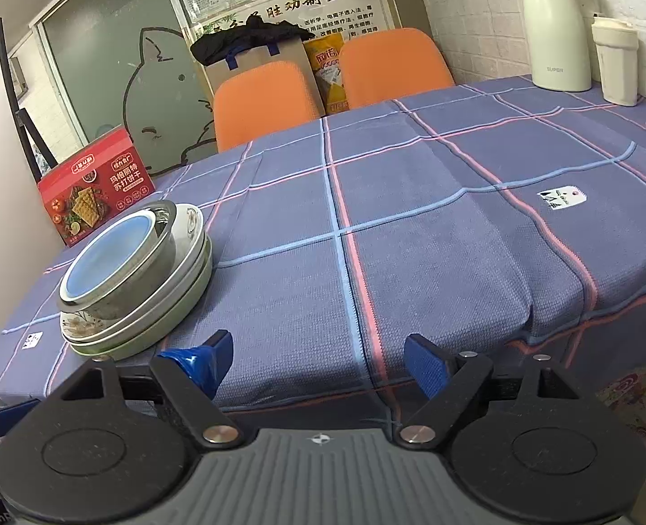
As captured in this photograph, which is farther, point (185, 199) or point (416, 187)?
point (185, 199)

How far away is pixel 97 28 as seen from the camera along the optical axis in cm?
111.0

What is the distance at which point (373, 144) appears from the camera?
1.415 feet

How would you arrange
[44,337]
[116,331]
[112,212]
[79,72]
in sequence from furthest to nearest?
[79,72] > [112,212] > [44,337] > [116,331]

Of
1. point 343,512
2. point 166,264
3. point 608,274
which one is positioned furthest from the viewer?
point 166,264

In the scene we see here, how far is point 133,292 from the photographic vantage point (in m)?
0.22

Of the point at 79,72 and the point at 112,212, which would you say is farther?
the point at 79,72

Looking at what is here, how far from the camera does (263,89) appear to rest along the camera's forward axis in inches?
38.15

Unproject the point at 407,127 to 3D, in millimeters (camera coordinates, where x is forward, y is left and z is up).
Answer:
(449, -122, 195)

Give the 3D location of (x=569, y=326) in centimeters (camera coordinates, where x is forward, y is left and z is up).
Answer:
(15.9, -14.7, -3.9)

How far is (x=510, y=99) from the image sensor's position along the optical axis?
1.470 feet

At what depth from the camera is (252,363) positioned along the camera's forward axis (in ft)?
0.65

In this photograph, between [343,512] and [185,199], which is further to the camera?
[185,199]

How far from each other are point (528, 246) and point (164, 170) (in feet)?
5.95

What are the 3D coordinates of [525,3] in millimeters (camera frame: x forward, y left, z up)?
(392, -374, 472)

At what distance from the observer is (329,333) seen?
198 mm

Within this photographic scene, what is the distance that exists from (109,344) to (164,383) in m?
0.19

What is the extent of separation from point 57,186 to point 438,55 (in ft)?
3.73

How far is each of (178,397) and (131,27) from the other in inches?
72.35

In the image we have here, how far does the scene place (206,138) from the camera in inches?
61.14

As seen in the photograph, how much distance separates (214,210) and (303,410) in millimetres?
302

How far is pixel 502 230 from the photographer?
0.22m

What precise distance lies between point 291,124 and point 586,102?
0.83 m
